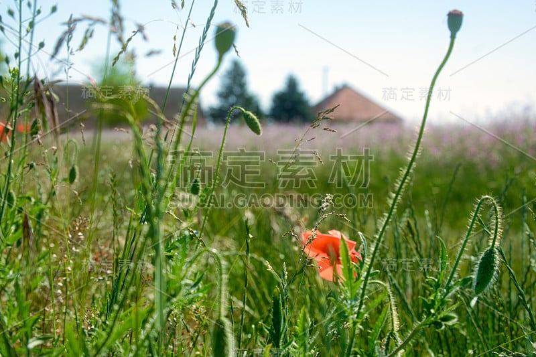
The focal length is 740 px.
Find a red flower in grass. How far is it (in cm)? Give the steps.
Position in the image: (328, 252)
Opposite edges: (301, 234), (356, 262)
Apparent size = √((356 − 301)² + (262 − 234)²) = 62 px
Actual size ≈ 5.5 cm
Depth = focal length × actual size / apparent size = 740 × 5.5 / 62 = 65.6 cm
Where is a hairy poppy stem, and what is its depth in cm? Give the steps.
Position in the image: (402, 184)
Opposite edges: (346, 353), (453, 37)
Apparent size = √((453 − 346)² + (353 − 37)²) = 334 px
Actual size ≈ 20.3 cm
Depth = focal length × actual size / apparent size = 740 × 20.3 / 334 = 45.0 cm
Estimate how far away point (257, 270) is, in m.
0.862
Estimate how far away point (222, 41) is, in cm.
43.9
